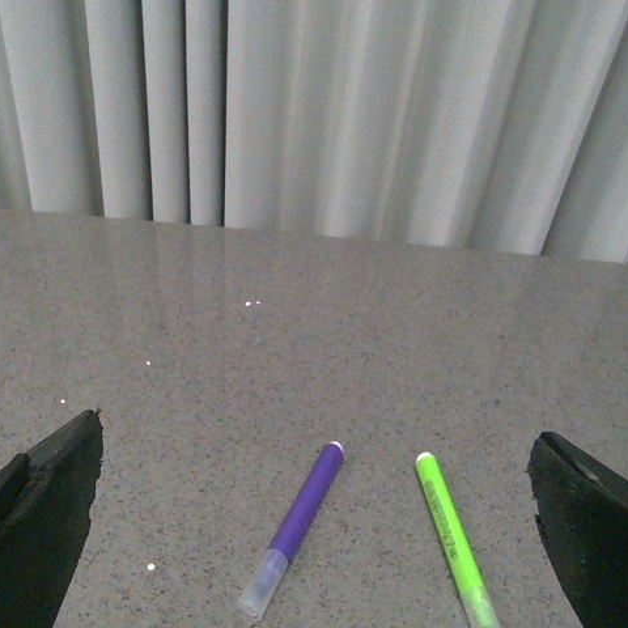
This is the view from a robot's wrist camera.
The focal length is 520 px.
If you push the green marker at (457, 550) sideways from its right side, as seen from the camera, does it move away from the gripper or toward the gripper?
toward the gripper
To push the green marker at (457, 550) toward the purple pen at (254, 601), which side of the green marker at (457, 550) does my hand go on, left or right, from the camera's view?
right
